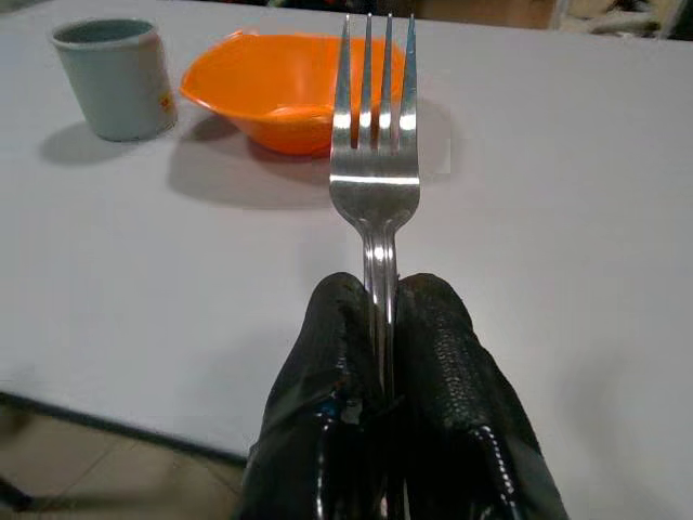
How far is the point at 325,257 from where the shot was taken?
25.8 cm

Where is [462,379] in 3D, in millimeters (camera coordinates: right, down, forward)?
(16, 17, 62)

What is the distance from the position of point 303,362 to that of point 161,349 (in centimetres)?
16.9

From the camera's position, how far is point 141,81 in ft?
1.12

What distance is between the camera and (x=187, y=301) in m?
0.23

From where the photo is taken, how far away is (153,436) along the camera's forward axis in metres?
0.18

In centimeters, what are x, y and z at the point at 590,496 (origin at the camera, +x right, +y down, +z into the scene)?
(9.0, 8.9, 16.4)

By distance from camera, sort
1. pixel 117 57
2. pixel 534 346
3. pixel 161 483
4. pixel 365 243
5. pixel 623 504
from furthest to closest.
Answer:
pixel 161 483 > pixel 117 57 > pixel 534 346 > pixel 623 504 > pixel 365 243

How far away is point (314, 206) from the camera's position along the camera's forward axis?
11.71 inches

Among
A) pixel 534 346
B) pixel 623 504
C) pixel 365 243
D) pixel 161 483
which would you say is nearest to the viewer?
pixel 365 243

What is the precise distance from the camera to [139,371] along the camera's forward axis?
202 mm

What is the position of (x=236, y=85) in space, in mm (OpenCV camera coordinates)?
(-94, -147, 377)

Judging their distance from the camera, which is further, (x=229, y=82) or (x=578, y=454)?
(x=229, y=82)

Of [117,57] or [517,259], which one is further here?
[117,57]

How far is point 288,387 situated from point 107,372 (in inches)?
6.85

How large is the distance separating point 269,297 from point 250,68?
24.4 centimetres

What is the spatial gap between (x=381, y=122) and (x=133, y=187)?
0.25 metres

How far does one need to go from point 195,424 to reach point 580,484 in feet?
0.50

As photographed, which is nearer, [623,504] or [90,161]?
[623,504]

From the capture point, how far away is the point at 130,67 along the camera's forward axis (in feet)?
1.08

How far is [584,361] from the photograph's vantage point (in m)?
0.20

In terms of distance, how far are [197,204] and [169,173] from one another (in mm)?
49

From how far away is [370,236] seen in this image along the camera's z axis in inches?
4.32
